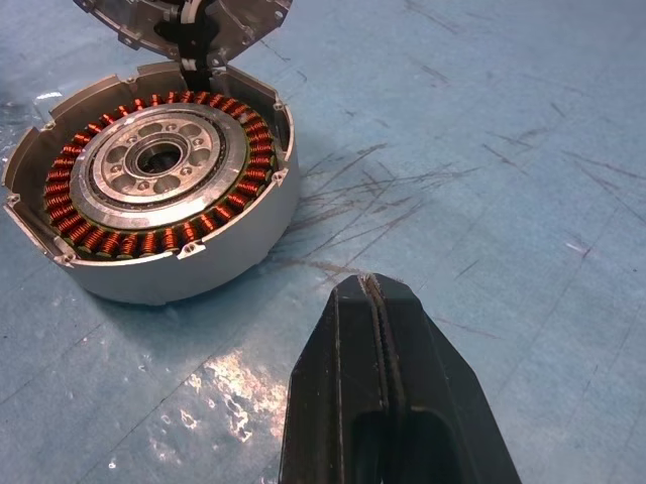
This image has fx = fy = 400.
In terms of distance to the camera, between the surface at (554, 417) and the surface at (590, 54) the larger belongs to the surface at (590, 54).
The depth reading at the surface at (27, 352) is 12.8 centimetres.
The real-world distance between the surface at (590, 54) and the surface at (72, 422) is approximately 27.4 centimetres.
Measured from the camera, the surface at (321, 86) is 19.7 centimetres away.
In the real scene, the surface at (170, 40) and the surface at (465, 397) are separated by 15.2 centimetres, point to point.
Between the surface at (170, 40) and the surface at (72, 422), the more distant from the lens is the surface at (170, 40).
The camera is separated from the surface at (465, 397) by 6.2 centimetres.
